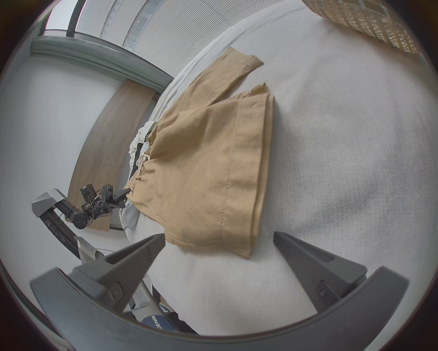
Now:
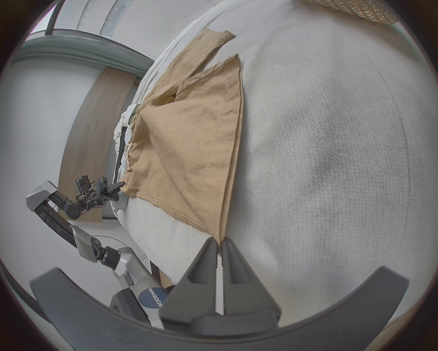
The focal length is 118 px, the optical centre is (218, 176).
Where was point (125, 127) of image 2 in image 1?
[141, 144]
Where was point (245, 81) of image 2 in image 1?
[286, 128]
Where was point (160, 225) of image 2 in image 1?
[172, 265]
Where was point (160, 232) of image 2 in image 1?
[171, 272]
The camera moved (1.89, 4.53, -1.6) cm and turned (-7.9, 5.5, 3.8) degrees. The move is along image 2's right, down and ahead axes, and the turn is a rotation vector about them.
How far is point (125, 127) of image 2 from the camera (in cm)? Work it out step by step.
Match in image 1: (141, 144)
Lens distortion: too large to triangulate
Estimated depth ≈ 48.8 cm
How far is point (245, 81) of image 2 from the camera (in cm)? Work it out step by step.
Match in image 1: (286, 128)
Lens distortion: too large to triangulate
Estimated depth ≈ 10.7 cm
